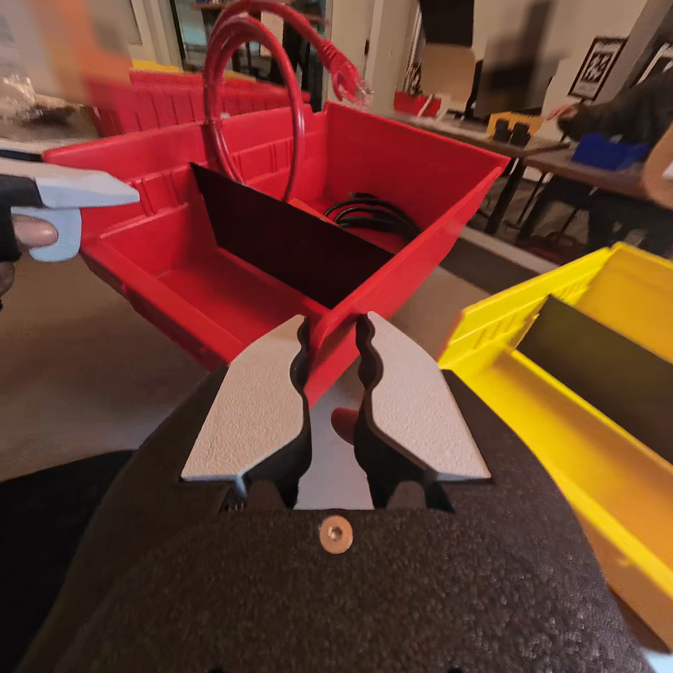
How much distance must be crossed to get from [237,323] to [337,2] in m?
6.29

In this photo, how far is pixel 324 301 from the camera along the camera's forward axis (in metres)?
0.23

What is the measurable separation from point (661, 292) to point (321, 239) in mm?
368

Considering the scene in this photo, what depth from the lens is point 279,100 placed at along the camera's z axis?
0.62 m

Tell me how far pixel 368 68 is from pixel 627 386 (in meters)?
5.49

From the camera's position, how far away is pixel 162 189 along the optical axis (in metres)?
0.22

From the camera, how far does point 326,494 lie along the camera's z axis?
7.72 inches

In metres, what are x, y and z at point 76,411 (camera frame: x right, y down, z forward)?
(-0.202, 0.058, 0.220)

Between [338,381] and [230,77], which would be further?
[230,77]

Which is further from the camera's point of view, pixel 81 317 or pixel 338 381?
pixel 81 317

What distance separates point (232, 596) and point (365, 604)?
0.065 ft

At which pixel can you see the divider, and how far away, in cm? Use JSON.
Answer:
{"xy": [291, 247], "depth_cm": 21.5}

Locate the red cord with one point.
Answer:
[218,91]

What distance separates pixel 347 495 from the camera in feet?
0.65

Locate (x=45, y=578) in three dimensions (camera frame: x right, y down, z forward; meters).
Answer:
(-0.143, 0.119, 0.139)

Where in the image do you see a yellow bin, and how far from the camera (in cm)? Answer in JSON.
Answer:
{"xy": [546, 364], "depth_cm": 29.2}

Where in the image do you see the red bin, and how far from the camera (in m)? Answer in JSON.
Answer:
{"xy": [218, 291], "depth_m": 0.240}

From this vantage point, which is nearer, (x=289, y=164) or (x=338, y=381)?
(x=338, y=381)

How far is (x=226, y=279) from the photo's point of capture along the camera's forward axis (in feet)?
0.82

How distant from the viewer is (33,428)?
20.7 cm

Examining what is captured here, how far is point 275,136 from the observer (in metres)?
0.28

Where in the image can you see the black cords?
[371, 215]
